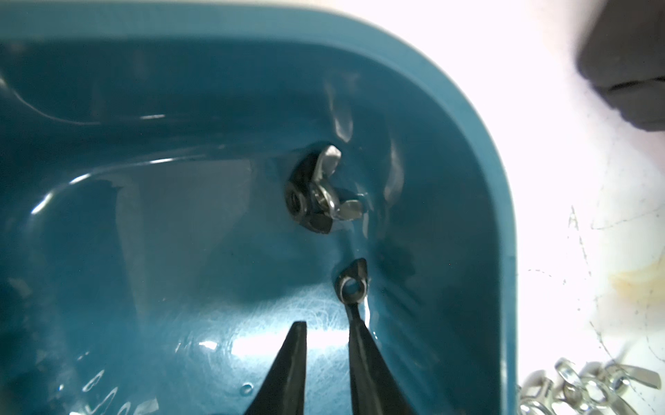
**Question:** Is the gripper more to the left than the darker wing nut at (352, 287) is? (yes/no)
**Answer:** yes

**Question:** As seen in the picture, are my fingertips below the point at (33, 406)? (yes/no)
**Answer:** no

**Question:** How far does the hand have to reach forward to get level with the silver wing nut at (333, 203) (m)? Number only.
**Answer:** 0.028

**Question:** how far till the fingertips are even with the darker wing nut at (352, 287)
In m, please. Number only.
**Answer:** 0.025

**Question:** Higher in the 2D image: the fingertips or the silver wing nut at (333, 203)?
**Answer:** the silver wing nut at (333, 203)

